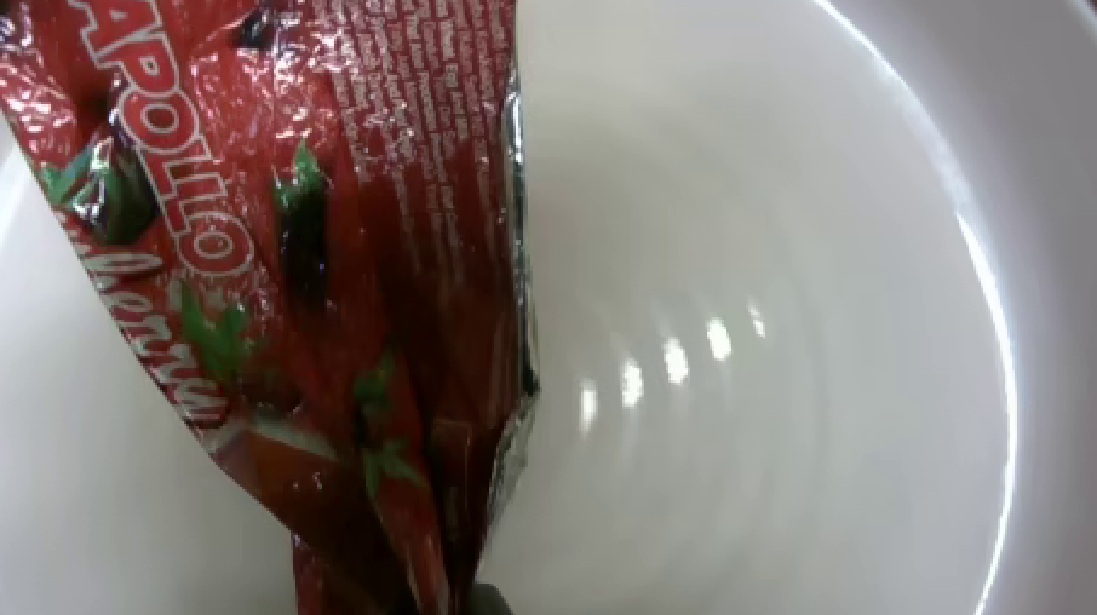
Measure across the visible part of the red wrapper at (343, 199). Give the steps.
Actual size ≈ 4.8 cm
Edges: (113, 315), (516, 114)
Apparent size = √((516 - 113)² + (315 - 114)²) = 450 px
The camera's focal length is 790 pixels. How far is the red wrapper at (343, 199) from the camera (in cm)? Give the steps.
Distance from the camera = focal length · actual size / apparent size = 790 · 4.8 / 450 = 8.4 cm
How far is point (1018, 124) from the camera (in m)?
0.108
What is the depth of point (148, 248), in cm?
8.2
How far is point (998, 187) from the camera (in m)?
0.110
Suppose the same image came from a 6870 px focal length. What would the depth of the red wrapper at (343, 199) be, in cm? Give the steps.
Distance from the camera = focal length · actual size / apparent size = 6870 · 4.8 / 450 = 73.3 cm
